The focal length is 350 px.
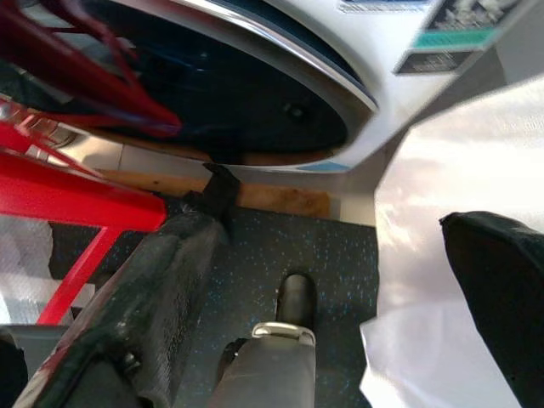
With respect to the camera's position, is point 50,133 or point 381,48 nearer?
point 381,48

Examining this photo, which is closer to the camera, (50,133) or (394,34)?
(394,34)

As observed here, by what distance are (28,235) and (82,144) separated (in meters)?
0.292

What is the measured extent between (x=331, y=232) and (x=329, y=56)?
0.475 m

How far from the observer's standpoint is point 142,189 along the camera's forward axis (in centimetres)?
73.9

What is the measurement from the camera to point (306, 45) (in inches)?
7.36

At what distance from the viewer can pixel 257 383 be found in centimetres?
20.3

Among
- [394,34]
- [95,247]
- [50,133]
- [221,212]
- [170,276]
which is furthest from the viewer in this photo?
[50,133]

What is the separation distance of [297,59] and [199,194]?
496mm

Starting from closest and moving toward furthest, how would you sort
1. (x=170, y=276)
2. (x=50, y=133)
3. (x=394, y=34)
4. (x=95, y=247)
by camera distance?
(x=170, y=276)
(x=394, y=34)
(x=95, y=247)
(x=50, y=133)

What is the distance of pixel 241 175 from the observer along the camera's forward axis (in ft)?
2.393

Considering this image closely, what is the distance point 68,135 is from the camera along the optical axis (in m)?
0.859

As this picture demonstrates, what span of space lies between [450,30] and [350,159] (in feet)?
1.225

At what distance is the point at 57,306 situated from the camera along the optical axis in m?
0.512

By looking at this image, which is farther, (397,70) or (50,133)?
(50,133)

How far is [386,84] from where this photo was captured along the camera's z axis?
224mm

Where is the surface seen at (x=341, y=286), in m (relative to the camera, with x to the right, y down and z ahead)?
(0.128, 0.158, 0.633)

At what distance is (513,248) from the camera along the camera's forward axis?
7.2 cm

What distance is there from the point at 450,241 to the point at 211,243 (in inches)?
2.64

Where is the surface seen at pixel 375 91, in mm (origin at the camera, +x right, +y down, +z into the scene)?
(70, -74, 231)

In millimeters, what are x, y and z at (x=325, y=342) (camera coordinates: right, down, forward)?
(97, 259, 625)

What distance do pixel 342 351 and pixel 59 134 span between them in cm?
81.9

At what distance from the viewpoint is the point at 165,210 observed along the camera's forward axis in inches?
24.44
